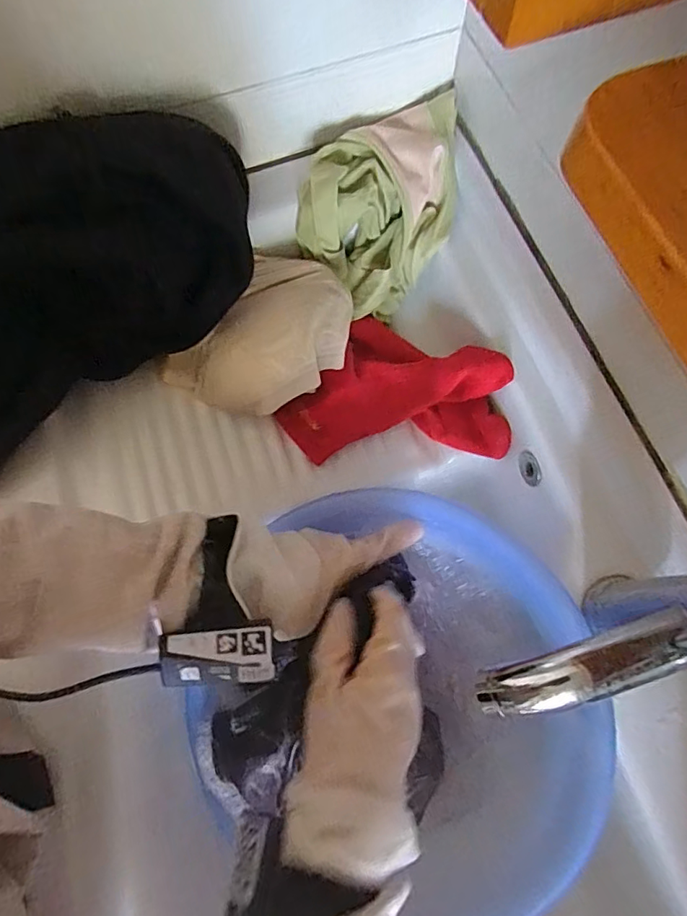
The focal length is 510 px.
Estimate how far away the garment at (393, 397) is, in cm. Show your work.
Opposite edges: (273, 417), (498, 409)
True size ≈ 20.1 cm
Apparent size = sqrt((498 - 273)^2 + (417 - 409)^2) = 225 px
Depth = focal length * true size / apparent size = 510 * 20.1 / 225 = 45.6 cm
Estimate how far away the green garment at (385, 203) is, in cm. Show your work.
Opposite edges: (388, 115), (387, 321)
True size ≈ 19.4 cm
Apparent size = sqrt((388 - 387)^2 + (321 - 115)^2) = 206 px
Depth = focal length * true size / apparent size = 510 * 19.4 / 206 = 48.0 cm
